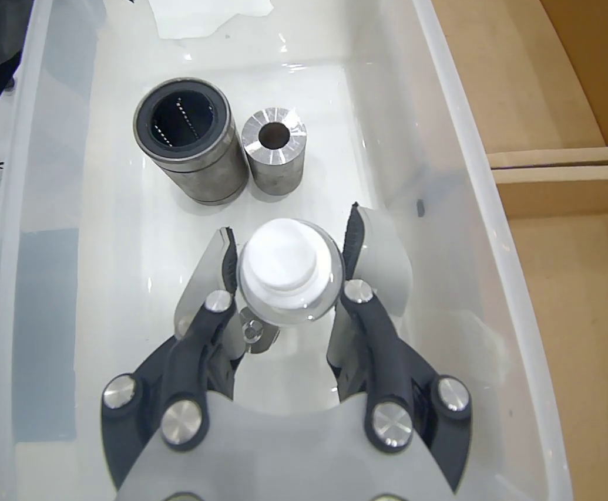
What depth does the camera see the point at column 600, row 246 at?
a: 20.6 cm
b: 32.6 cm
Answer: a: 20.6 cm
Which is further into the scene, the point at column 141, row 10 or the point at column 500, row 224?
a: the point at column 500, row 224
b: the point at column 141, row 10
Answer: b: the point at column 141, row 10
Which has the larger distance to the camera, the point at column 584, row 58 or the point at column 433, row 432?
a: the point at column 433, row 432
b: the point at column 584, row 58
Answer: b: the point at column 584, row 58
